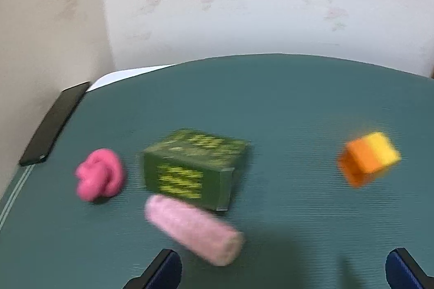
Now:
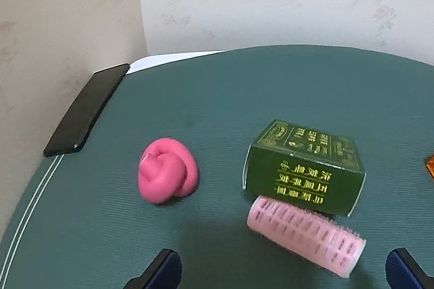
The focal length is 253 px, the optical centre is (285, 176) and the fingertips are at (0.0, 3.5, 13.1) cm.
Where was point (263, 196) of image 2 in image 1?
[156, 194]
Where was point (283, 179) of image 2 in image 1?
[165, 178]
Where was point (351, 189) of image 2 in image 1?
[220, 185]
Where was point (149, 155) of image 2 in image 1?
[86, 163]
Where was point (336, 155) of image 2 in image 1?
[211, 156]
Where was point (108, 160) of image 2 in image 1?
[64, 169]
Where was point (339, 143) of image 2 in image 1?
[226, 146]
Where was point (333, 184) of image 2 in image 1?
[205, 182]
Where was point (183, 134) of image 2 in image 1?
[122, 145]
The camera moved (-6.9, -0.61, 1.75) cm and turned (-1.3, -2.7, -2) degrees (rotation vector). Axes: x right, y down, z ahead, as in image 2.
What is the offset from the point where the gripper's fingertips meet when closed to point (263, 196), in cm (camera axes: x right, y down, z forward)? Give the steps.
In image 1: (156, 194)
Lens distortion: too large to triangulate
Depth ≈ 15.3 cm
Right of the camera = (x - centre x) × depth / focal length = (263 - 285) × 15.3 / 253 = -1.3 cm
Down from the camera = (y - centre y) × depth / focal length = (196 - 176) × 15.3 / 253 = 1.2 cm
From the fingertips = (right, down, depth) - fingertips = (-1.3, 1.2, 15.3) - (0.0, 3.5, 13.1) = (-1.3, -2.3, 2.2) cm
Is that point where the fingertips would close? no
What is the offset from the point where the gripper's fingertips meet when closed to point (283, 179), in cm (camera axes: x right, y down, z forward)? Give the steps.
In image 1: (165, 178)
Lens distortion: too large to triangulate
Depth ≈ 14.2 cm
Right of the camera = (x - centre x) × depth / focal length = (283 - 285) × 14.2 / 253 = -0.1 cm
Down from the camera = (y - centre y) × depth / focal length = (179 - 176) × 14.2 / 253 = 0.2 cm
From the fingertips = (right, down, depth) - fingertips = (-0.1, 0.2, 14.2) - (0.0, 3.5, 13.1) = (-0.1, -3.3, 1.1) cm
Is that point where the fingertips would close? no
